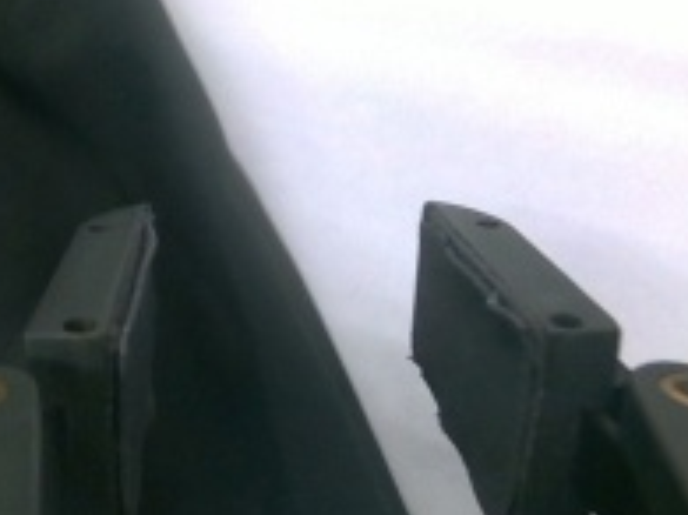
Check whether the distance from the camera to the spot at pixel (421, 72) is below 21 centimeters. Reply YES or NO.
YES.

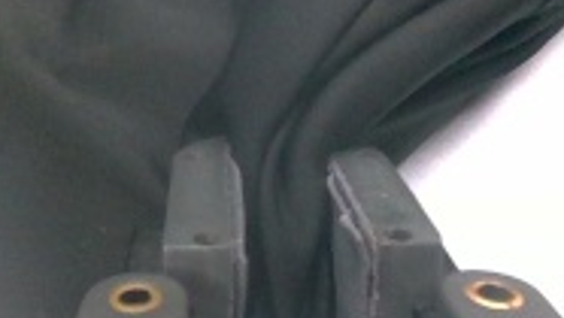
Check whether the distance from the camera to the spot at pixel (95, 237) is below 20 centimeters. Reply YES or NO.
YES.

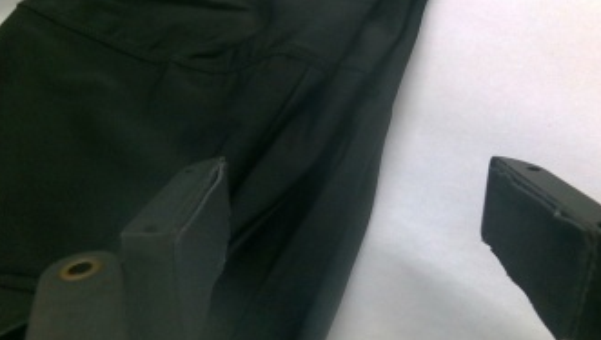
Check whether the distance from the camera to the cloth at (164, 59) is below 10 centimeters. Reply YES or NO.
NO.

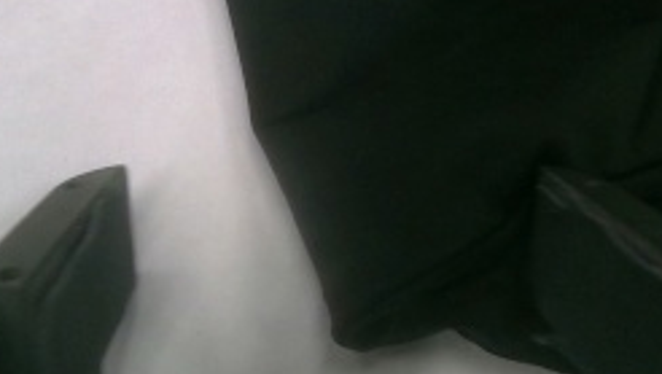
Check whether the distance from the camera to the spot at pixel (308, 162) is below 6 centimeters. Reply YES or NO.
NO.

